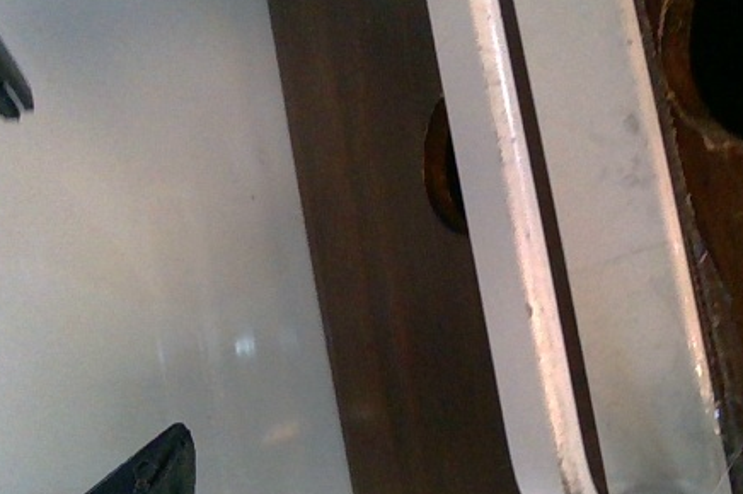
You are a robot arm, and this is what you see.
quick check: the scuffed dark-brown wooden drawer @ (738,256) left or right of the tool tip Right.
In image space from the wrist cam, does the gripper go up or down toward the scuffed dark-brown wooden drawer @ (738,256)? Up.
tcp to the scuffed dark-brown wooden drawer @ (738,256) along the approach axis, how far Approx. 3.1 cm.
